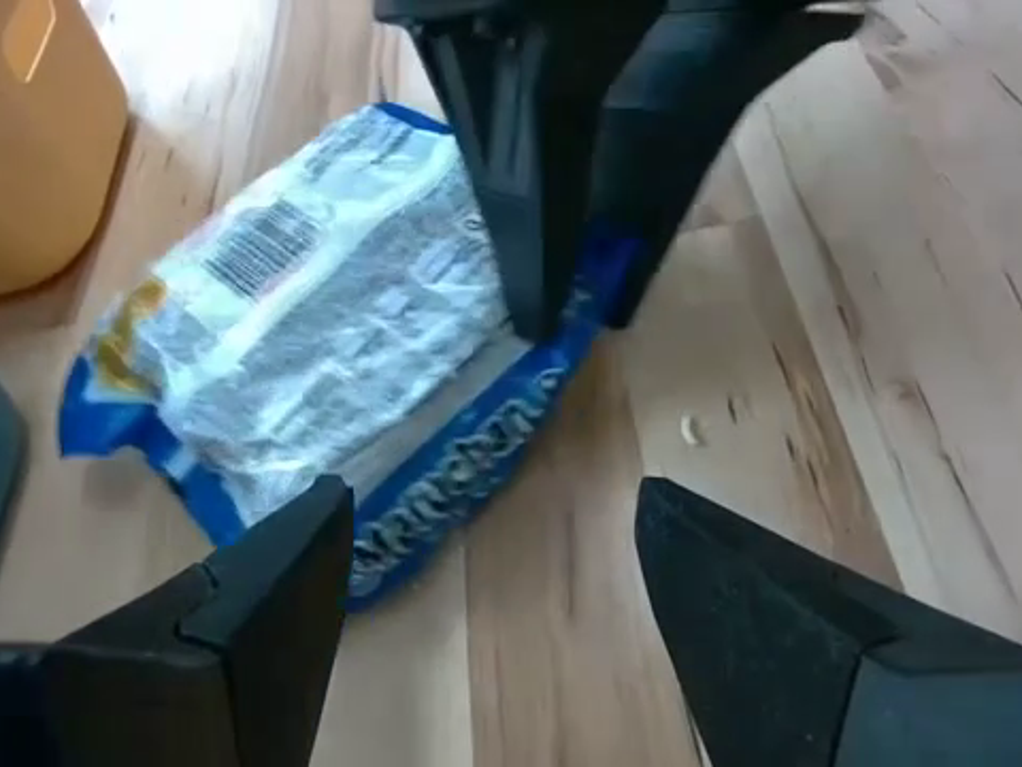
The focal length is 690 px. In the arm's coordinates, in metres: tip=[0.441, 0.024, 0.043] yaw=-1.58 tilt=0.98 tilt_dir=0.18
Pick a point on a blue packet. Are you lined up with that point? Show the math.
Blue packet: pixel (333, 320)
Where the gripper would land if lowered straight down: (555, 606)
Error right in the image ≈ -0.042 m
Error up in the image ≈ 0.060 m
Image right, in the arm's axes = (cos(yaw), sin(yaw)) = (cos(-1.58), sin(-1.58)) = (-0.009, -1.000)
Image up, in the arm's axes = (-sin(yaw), cos(yaw)) = (1.000, -0.009)
Move = error right × image right + error up × image up = -0.042 × (-0.009, -1.000) + 0.060 × (1.000, -0.009) = (0.060, 0.041) m
Target = tip + move = (0.441, 0.024) + (0.060, 0.041) = (0.501, 0.065) m
Distance to move = √(0.060² + 0.041²) = 0.073 m
Lined up (within 0.02 m)? 0.073 ≥ 0.02, so no
